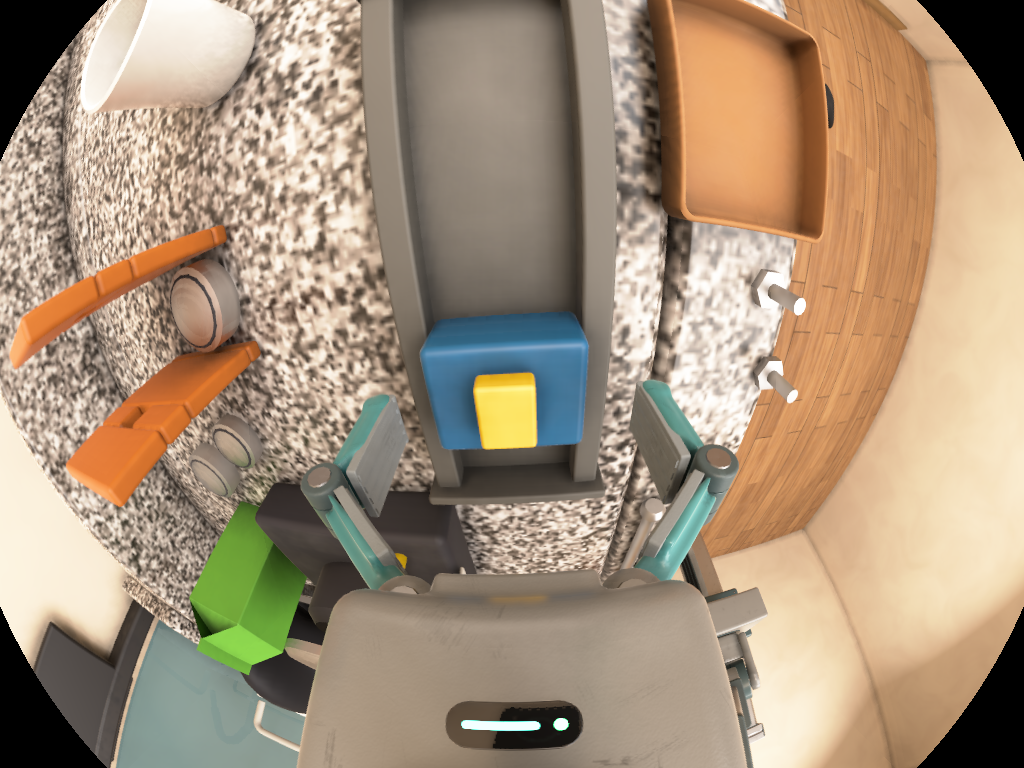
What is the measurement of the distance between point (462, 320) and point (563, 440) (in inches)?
2.92

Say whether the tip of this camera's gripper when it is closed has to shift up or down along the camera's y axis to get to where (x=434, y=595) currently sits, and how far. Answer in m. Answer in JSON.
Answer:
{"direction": "down", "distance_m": 0.027}

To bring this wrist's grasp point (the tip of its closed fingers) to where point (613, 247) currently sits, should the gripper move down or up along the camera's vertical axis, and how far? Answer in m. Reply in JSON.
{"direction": "up", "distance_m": 0.068}

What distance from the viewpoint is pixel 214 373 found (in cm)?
14.0

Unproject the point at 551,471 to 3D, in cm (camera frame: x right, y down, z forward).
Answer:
(2.5, 5.6, 21.1)

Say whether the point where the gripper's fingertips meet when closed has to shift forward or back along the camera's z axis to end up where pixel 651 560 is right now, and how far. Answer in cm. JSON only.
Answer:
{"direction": "back", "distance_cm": 6.6}

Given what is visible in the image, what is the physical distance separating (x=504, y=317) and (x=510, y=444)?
2.31 inches

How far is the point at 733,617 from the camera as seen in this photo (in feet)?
1.706

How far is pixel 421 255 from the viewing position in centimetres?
14.1

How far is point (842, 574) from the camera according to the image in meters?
1.473

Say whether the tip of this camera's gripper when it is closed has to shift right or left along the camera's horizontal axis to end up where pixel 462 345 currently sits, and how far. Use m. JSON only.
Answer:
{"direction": "left", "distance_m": 0.022}

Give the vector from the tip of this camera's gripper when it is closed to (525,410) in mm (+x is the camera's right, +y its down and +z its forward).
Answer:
(4, -1, -4)

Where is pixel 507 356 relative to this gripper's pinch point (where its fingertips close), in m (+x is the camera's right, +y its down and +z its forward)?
(-0.004, -0.022, -0.003)

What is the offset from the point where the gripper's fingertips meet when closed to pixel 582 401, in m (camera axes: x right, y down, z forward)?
(0.029, -0.003, 0.009)

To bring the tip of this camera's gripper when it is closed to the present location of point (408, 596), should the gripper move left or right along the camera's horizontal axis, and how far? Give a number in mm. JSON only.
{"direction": "left", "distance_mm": 21}

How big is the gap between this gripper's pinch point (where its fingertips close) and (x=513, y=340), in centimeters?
2.9

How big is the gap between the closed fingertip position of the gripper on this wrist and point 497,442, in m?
0.017

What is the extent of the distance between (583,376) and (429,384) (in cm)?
6.5

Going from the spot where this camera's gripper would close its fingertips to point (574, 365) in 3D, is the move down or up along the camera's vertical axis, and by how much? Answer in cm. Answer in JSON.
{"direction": "up", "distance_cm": 1.9}

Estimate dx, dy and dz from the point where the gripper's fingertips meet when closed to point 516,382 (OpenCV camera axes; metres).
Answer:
(0.000, -0.012, -0.007)
